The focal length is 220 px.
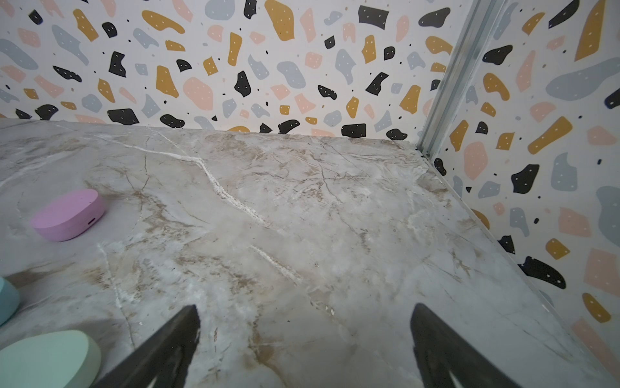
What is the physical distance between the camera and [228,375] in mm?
156

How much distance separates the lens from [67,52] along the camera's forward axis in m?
0.395

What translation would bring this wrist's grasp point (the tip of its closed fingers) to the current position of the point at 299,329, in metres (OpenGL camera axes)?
(-0.004, -0.057, -0.088)

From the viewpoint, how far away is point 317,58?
16.08 inches

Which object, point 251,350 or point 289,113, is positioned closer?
point 251,350

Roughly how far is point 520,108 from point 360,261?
326 mm

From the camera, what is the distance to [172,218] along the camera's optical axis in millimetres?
263

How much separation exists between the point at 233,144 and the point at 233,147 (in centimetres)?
1.2

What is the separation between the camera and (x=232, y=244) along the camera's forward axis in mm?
241

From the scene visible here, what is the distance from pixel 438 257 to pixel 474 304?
0.052 meters

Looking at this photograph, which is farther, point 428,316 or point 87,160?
point 87,160

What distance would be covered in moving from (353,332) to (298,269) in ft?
0.237

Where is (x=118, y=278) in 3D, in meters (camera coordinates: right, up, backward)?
(-0.176, -0.076, -0.203)

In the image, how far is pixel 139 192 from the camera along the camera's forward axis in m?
0.295

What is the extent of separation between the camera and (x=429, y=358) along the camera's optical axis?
0.267 ft

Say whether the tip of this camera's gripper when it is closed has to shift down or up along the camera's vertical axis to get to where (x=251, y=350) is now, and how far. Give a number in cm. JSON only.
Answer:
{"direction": "down", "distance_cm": 6.4}

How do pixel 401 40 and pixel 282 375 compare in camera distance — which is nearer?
pixel 282 375

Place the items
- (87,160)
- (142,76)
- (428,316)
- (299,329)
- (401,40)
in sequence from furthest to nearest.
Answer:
(142,76) → (401,40) → (87,160) → (299,329) → (428,316)

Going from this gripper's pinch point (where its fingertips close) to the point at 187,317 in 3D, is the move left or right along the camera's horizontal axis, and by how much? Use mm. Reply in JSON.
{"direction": "left", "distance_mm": 46}

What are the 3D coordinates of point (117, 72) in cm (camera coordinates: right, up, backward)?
(-36.2, 21.5, -41.6)

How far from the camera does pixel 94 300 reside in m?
0.187

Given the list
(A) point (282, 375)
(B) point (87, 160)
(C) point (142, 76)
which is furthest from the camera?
(C) point (142, 76)

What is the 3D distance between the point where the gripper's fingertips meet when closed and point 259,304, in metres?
0.117

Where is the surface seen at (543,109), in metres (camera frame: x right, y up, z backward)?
(0.317, 0.104, -0.288)

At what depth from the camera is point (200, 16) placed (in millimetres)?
370

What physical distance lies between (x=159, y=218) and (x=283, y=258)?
16.0 centimetres

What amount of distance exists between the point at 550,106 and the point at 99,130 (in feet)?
2.376
